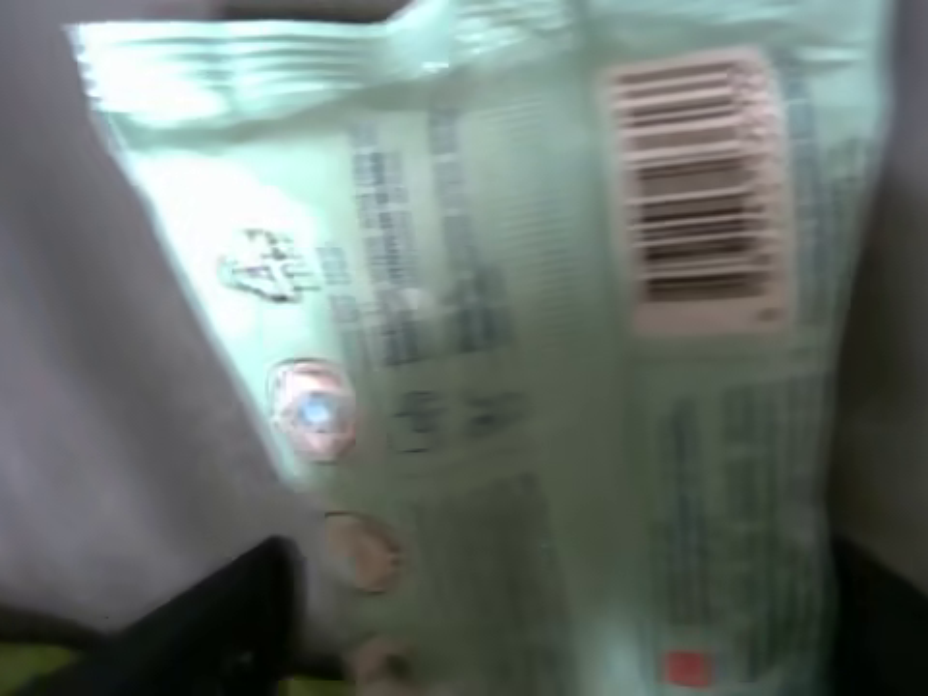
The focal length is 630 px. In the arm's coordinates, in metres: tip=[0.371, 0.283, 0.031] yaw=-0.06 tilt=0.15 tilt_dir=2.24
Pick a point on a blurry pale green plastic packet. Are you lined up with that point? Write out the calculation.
Blurry pale green plastic packet: pixel (505, 348)
Going straight down, the gripper lands at: (544, 533)
Offset right in the picture: about -0.004 m
Offset up in the picture: about 0.037 m
Picture right, in the arm's axes = (cos(yaw), sin(yaw)) = (cos(-0.06), sin(-0.06)) = (0.998, -0.060)
Picture up, in the arm's axes = (-sin(yaw), cos(yaw)) = (0.060, 0.998)
Move = offset right * picture right + offset up * picture up = -0.004 * (0.998, -0.060) + 0.037 * (0.060, 0.998) = (-0.002, 0.037) m
Goal = tip + move = (0.371, 0.283) + (-0.002, 0.037) = (0.369, 0.320) m
Length of the move = sqrt((-0.002)^2 + 0.037^2) = 0.037 m
Lined up (within 0.02 m)? 0.037 >= 0.02, so no
